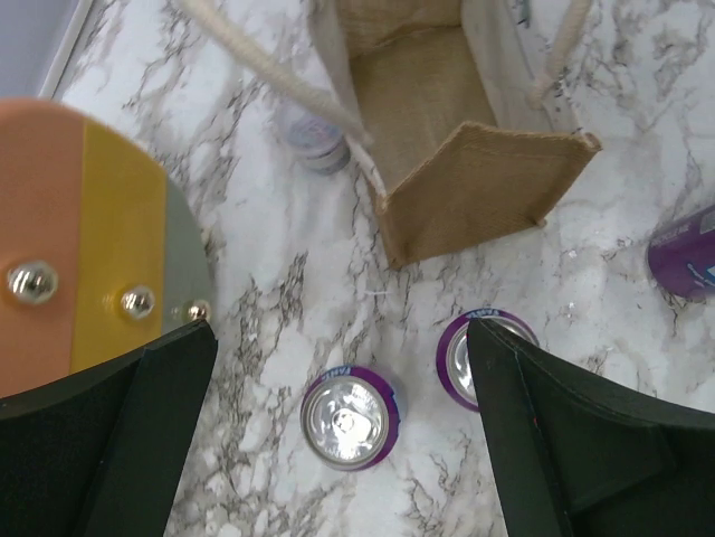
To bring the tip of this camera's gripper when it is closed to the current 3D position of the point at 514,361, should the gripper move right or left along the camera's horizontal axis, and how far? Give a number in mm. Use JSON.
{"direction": "right", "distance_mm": 44}

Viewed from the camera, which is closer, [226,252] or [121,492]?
[121,492]

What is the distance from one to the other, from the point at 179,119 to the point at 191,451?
327 mm

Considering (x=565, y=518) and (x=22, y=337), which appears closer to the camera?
(x=565, y=518)

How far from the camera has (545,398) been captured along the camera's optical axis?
0.089 m

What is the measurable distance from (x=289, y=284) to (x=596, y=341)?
26.6 centimetres

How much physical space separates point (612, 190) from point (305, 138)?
26.9 centimetres

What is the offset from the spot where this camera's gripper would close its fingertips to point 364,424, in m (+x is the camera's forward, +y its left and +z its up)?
(0.113, -0.009, -0.071)

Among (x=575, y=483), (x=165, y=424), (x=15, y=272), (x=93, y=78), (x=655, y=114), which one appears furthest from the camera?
(x=93, y=78)

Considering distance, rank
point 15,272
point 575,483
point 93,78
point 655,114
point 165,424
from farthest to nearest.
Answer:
point 93,78 > point 655,114 > point 15,272 > point 165,424 > point 575,483

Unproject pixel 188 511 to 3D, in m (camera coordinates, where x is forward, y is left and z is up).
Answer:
(0.382, 0.153, -0.209)

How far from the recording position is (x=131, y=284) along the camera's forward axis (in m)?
0.277

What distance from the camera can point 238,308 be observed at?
0.407 meters

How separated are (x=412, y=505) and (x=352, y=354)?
0.132m

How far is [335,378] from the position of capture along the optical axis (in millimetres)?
272

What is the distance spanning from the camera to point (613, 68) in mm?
393

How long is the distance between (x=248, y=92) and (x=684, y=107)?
1.325ft

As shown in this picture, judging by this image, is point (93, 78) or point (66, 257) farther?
point (93, 78)

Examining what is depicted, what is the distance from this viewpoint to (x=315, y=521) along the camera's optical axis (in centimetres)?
36.5

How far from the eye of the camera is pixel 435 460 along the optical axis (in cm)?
36.0

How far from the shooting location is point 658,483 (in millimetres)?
57

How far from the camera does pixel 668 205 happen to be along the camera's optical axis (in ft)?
1.202

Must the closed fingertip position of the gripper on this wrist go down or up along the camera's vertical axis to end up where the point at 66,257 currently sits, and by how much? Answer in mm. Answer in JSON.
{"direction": "up", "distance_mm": 27}

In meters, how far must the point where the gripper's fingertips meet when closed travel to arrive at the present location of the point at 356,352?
0.240

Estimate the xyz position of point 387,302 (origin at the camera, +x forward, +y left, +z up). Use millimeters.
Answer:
(387, -22, -25)

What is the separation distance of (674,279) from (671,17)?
24.9 cm

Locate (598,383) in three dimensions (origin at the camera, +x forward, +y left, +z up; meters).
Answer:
(0.090, -0.049, -0.022)
